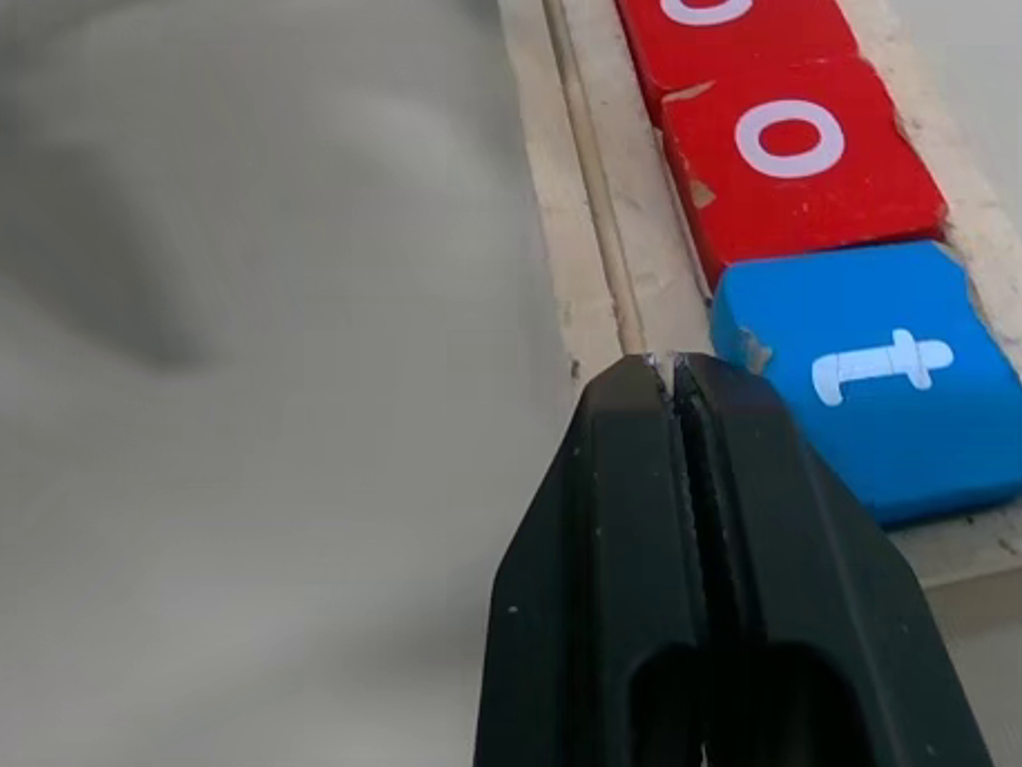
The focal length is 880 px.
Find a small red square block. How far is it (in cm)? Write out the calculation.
Pixel: (795, 161)
Endpoints: (678, 189), (905, 140)
Apparent size = sqrt((905 - 678)^2 + (189 - 140)^2) = 232 px
Actual size ≈ 3.0 cm
Depth = focal length * actual size / apparent size = 880 * 3.0 / 232 = 11.4 cm
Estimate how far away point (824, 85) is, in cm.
12.1
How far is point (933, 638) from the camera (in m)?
0.06
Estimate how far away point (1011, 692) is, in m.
0.09
